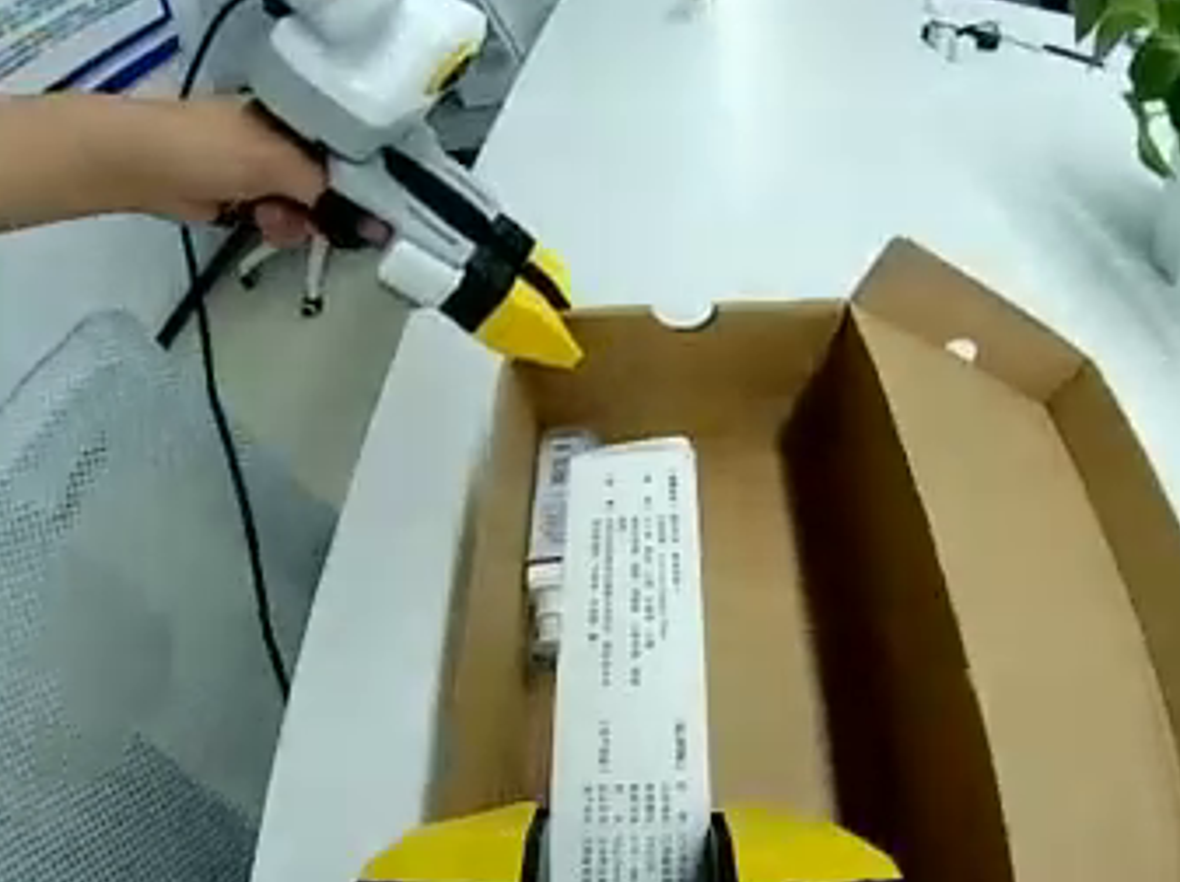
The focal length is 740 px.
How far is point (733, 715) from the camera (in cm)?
28.9
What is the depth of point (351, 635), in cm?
32.3
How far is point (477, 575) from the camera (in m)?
0.240
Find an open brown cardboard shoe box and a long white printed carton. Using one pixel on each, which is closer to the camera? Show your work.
Open brown cardboard shoe box: pixel (908, 607), depth ≈ 25.0 cm
Long white printed carton: pixel (628, 729), depth ≈ 12.2 cm
Comparison: 12.2 < 25.0
Closer to the camera: long white printed carton
